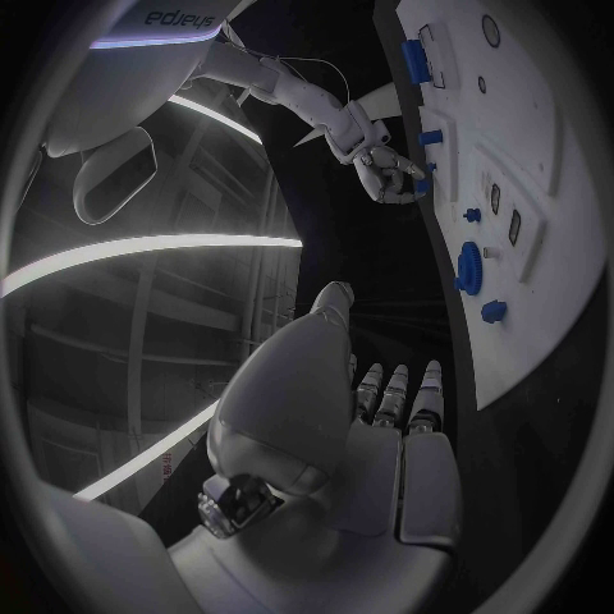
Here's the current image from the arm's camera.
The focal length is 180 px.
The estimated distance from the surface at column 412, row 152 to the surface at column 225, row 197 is 2.52 m.
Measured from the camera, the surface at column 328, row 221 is 1.44 m away.
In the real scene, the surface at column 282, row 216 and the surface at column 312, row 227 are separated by 1.73 m, point to point.
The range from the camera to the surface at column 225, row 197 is 2.19 m.
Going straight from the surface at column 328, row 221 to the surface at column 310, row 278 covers 0.43 m.
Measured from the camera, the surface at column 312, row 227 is 1.53 m away.
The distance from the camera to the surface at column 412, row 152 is 0.42 m.
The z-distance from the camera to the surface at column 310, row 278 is 1.57 m.
